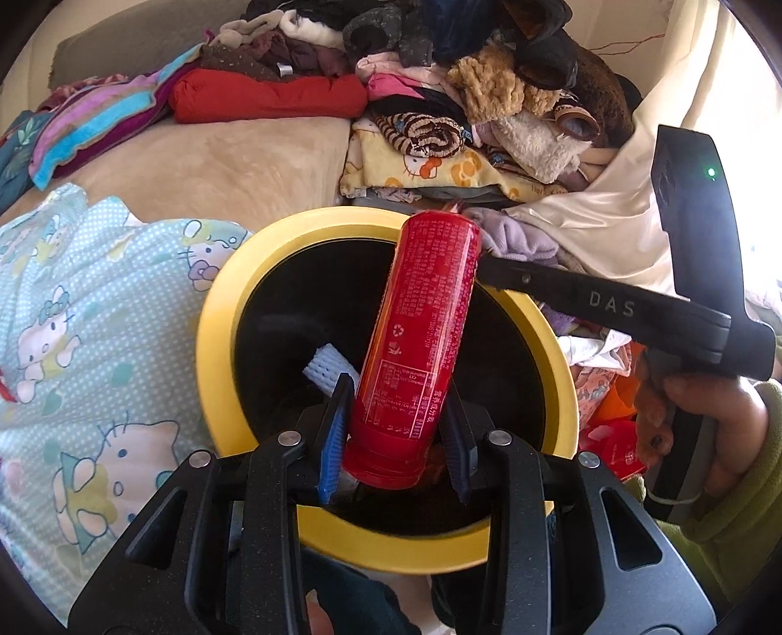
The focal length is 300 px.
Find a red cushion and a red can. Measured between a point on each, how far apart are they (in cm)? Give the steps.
Red cushion: pixel (207, 95), depth ~ 46.0 cm
Red can: pixel (414, 347), depth ~ 9.0 cm
Difference in the image plane ~ 66.0 cm
Depth difference = 46.0 - 9.0 = 37.0 cm
Total distance = sqrt(difference in the image plane**2 + depth difference**2) = sqrt(66.0**2 + 37.0**2) = 75.7 cm
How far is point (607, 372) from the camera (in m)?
0.51
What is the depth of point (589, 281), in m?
0.10
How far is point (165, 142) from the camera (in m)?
0.41
